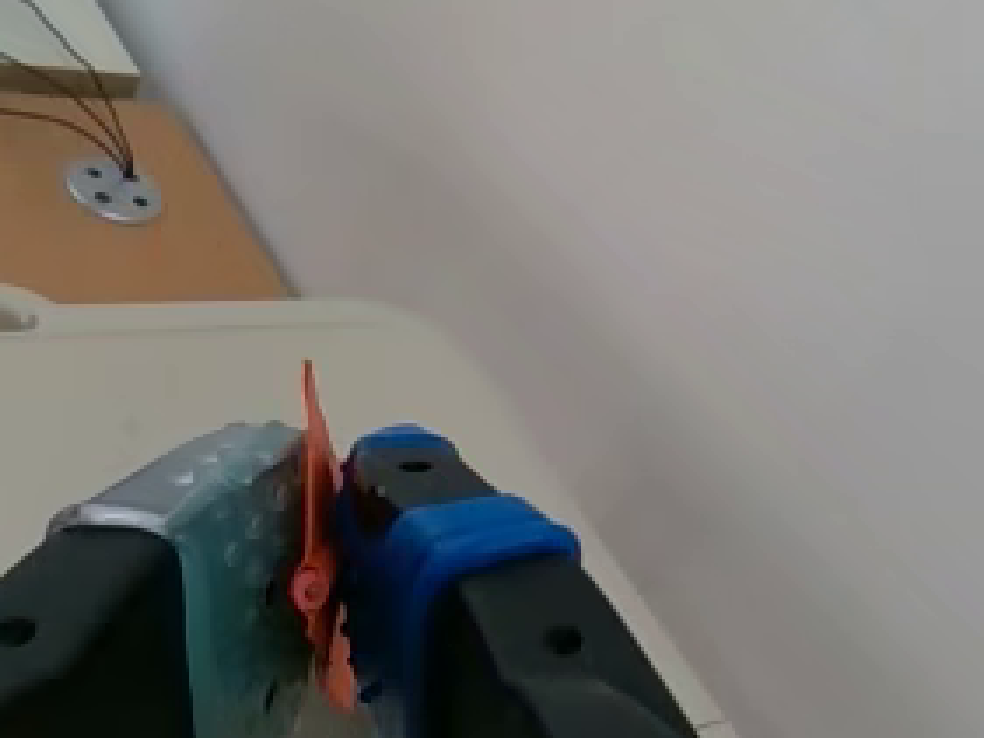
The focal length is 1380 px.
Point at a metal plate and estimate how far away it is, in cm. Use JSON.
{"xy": [117, 194], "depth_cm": 102.9}
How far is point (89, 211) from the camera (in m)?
0.996
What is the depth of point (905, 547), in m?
0.679
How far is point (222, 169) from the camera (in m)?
1.110
